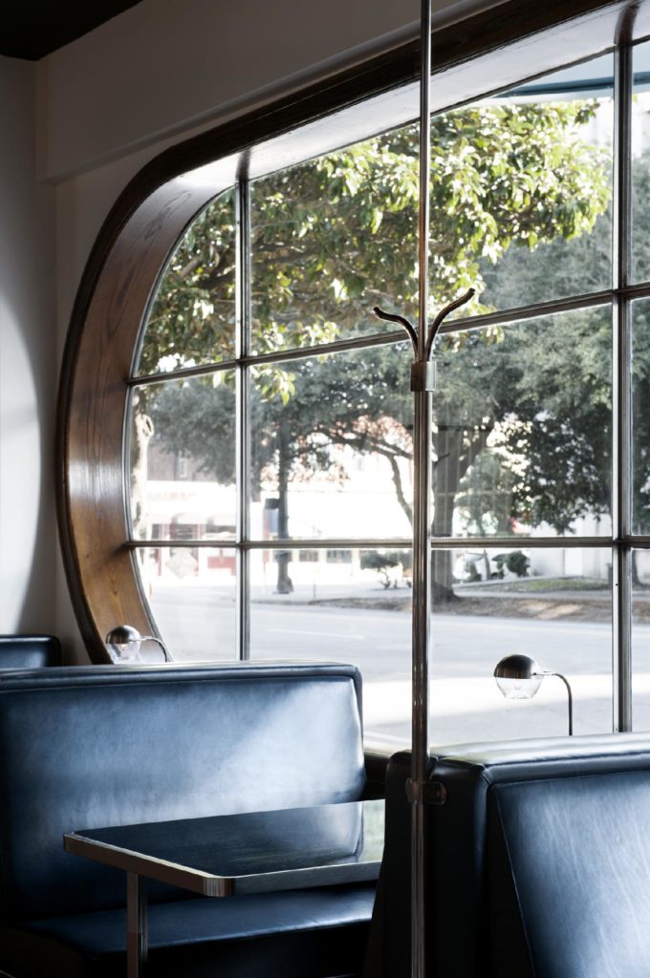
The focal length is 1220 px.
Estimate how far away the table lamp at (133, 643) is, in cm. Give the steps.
Edge pixels: (105, 643), (164, 643)
Real span ≈ 20.0 cm
Span in the image = 164 - 105 = 59 px
Depth = focal length * real span / span in the image = 1220 * 20.0 / 59 = 413.6 cm
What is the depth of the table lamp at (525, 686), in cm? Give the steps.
Edge pixels: (495, 665), (573, 713)
Real span ≈ 21.4 cm
Span in the image = sqrt((573 - 495)^2 + (713 - 665)^2) = 92 px
Depth = focal length * real span / span in the image = 1220 * 21.4 / 92 = 283.8 cm
